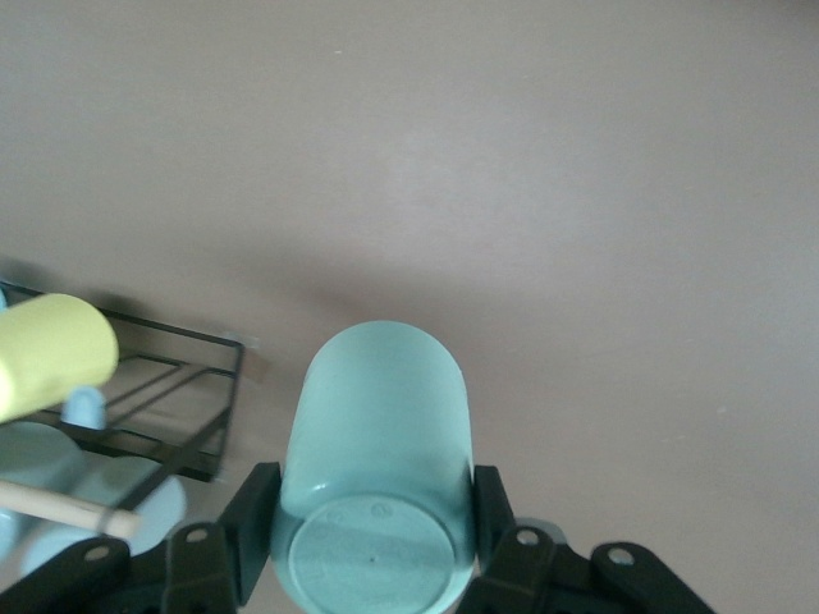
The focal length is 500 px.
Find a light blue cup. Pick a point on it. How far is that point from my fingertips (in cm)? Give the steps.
Where the fingertips would meet: at (380, 489), depth ≈ 16.4 cm
Light blue cup: at (374, 531), depth ≈ 12.7 cm
Ahead = object depth - fingertip depth = 12.7 - 16.4 = -3.7 cm
Right of the fingertips ≈ 0.1 cm
Down from the fingertips ≈ -0.2 cm
Distance = sqrt(ahead^2 + right^2 + down^2) = sqrt((-3.7)^2 + 0.1^2 + (-0.2)^2) = 3.7 cm
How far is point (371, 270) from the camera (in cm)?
42.1
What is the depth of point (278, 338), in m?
0.43
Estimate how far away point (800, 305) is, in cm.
42.1
